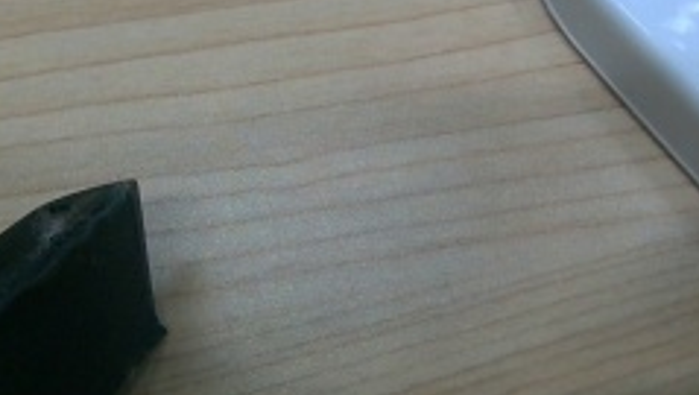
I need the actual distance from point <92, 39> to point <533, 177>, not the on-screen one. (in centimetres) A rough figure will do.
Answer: About 9 centimetres.
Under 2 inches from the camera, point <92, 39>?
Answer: No.
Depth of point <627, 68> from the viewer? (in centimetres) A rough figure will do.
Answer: About 11 centimetres.
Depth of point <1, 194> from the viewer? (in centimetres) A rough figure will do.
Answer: About 11 centimetres.
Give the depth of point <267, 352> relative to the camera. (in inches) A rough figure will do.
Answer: About 4 inches.
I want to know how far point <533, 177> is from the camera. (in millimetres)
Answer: About 107 millimetres.
